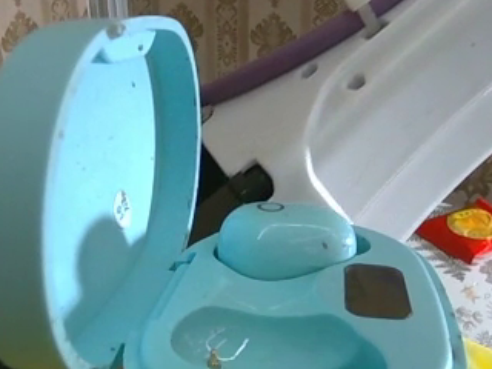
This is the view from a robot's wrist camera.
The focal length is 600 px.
(1) I'd like the distance from the camera to the pale-blue charging case at (99, 145). Measure in millimetres. Answer in a sentence.
Solution: From the lens, the pale-blue charging case at (99, 145) is about 82 millimetres away.
(2) Tell me the actual length of the pale-blue earbud at (266, 240). Measure in millimetres. Answer in a sentence.
Solution: The estimated length of the pale-blue earbud at (266, 240) is 20 millimetres.
(3) What distance separates the pale-blue earbud at (266, 240) from the pale-blue charging case at (99, 145) in millimetres? Answer in a sentence.
Solution: The distance separating the pale-blue earbud at (266, 240) and the pale-blue charging case at (99, 145) is roughly 27 millimetres.
